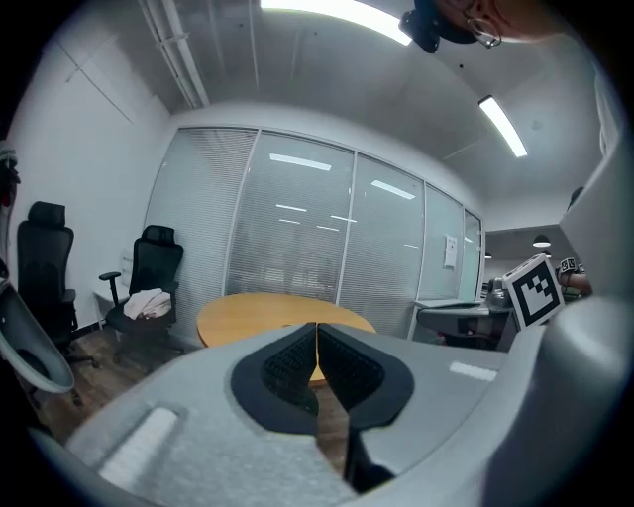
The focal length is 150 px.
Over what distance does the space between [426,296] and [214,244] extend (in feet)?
8.546

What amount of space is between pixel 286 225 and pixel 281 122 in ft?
4.101

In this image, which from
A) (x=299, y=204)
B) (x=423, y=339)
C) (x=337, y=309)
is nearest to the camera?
(x=337, y=309)

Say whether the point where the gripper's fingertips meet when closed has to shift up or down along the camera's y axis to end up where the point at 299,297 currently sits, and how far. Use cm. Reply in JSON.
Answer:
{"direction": "down", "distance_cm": 36.5}

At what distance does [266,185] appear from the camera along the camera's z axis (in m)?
1.354

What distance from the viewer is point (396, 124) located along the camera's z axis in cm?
172.6

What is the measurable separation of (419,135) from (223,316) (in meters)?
3.343

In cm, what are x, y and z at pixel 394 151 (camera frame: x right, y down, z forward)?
(107.7, -138.0, 169.9)

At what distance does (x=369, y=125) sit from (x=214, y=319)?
8.522 feet

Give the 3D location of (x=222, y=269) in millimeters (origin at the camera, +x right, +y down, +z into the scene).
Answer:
(-883, 180, 1262)

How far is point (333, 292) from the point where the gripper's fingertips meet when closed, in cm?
141.3

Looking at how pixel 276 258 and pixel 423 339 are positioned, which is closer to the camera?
pixel 276 258

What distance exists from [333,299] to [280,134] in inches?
73.91

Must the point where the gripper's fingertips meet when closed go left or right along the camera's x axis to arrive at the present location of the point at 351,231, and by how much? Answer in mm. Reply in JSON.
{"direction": "right", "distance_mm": 348}

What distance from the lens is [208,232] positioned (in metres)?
1.237

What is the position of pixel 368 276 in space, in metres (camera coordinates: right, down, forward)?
(0.549, 0.279, 1.537)

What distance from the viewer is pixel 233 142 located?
4.197 ft

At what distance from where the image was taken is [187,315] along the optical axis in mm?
1169

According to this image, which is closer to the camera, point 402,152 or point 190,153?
point 190,153

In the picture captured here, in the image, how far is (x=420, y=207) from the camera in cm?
173.5

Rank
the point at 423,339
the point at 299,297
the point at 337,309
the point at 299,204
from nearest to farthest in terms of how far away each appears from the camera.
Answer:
the point at 337,309, the point at 299,297, the point at 299,204, the point at 423,339

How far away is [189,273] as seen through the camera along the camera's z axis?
1190 millimetres

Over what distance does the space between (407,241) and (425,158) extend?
1.478m

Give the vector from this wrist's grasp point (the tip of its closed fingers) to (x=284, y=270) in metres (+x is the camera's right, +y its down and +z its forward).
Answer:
(-0.307, 0.136, 1.267)

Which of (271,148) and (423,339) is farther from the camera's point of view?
(423,339)

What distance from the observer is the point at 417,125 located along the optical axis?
1810 millimetres

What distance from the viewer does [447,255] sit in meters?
1.839
